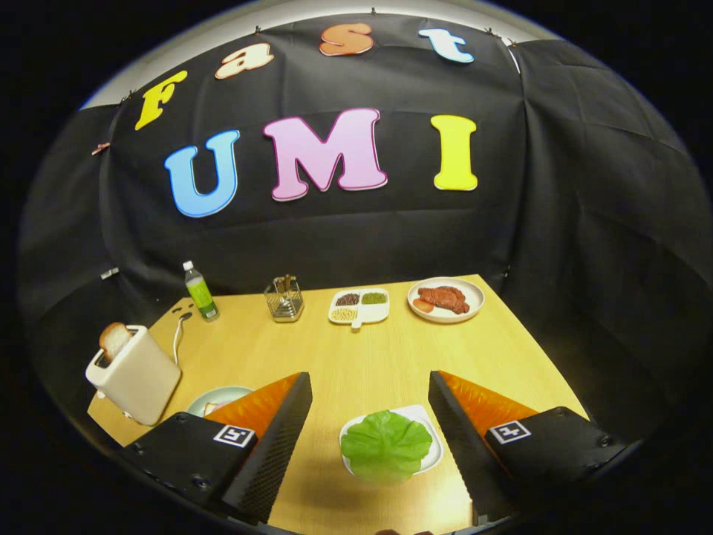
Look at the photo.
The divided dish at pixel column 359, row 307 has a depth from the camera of 0.620 metres.
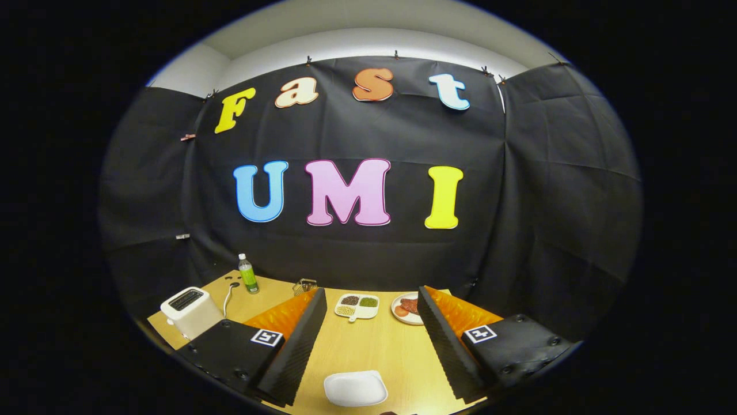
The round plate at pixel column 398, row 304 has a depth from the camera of 0.626 metres.
